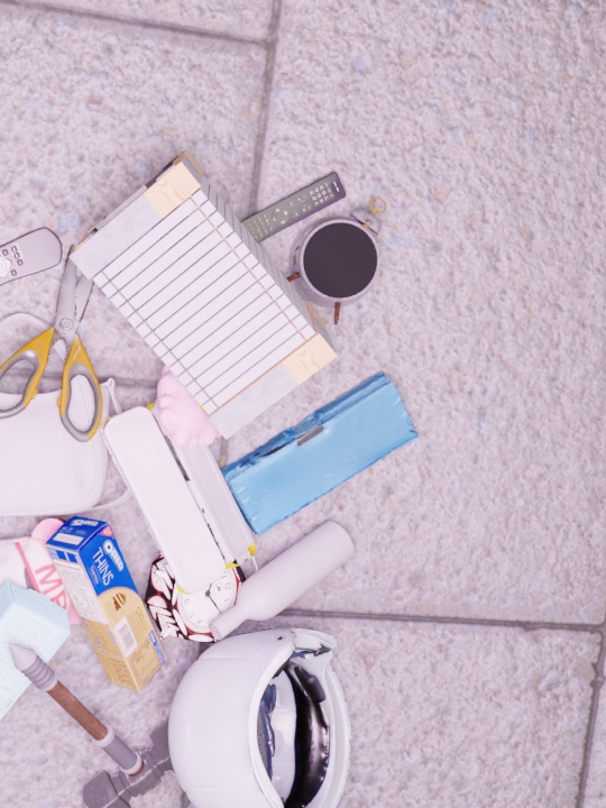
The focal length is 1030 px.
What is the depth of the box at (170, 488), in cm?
113.1
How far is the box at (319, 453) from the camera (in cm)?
120.1
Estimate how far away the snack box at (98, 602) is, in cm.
113.0
